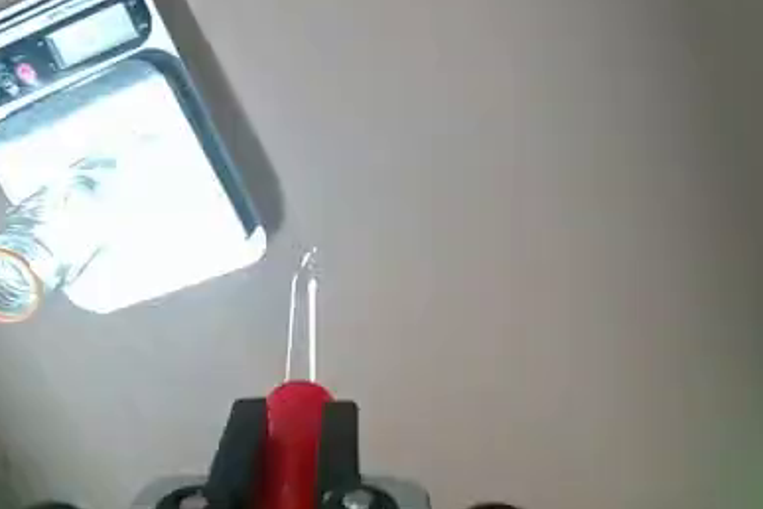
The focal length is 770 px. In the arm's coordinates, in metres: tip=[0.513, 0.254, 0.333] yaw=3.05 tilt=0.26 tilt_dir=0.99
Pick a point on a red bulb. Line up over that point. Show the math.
Red bulb: pixel (288, 494)
Going straight down, the gripper lands at: (393, 79)
Gap right in the image: about 0.003 m
Gap up in the image: about 0.009 m, after correcting for the viewing angle (in raw pixels, the point is below the landing spot)
Image right, in the arm's axes = (cos(yaw), sin(yaw)) = (cos(3.05), sin(3.05)) = (-0.996, 0.091)
Image up, in the arm's axes = (-sin(yaw), cos(yaw)) = (-0.091, -0.996)
Move = gap right * image right + gap up * image up = 0.003 * (-0.996, 0.091) + 0.009 * (-0.091, -0.996) = (-0.004, -0.009) m
Goal = tip + move = (0.513, 0.254) + (-0.004, -0.009) = (0.509, 0.245) m
Length of the move = sqrt((-0.004)^2 + (-0.009)^2) = 0.010 m
Already lined up (within 0.02 m)? 0.010 < 0.02, so yes
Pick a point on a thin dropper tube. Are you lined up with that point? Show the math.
Thin dropper tube: pixel (300, 326)
Going straight down, the gripper lands at: (393, 79)
Gap right in the image: about -0.062 m
Gap up in the image: about -0.176 m
Image right, in the arm's axes = (cos(yaw), sin(yaw)) = (cos(3.05), sin(3.05)) = (-0.996, 0.091)
Image up, in the arm's axes = (-sin(yaw), cos(yaw)) = (-0.091, -0.996)
Move = gap right * image right + gap up * image up = -0.062 * (-0.996, 0.091) + (-0.176) * (-0.091, -0.996) = (0.078, 0.170) m
Goal = tip + move = (0.513, 0.254) + (0.078, 0.170) = (0.591, 0.424) m
Length of the move = sqrt(0.078^2 + 0.170^2) = 0.187 m
Lined up (within 0.02 m)? 0.187 >= 0.02, so no
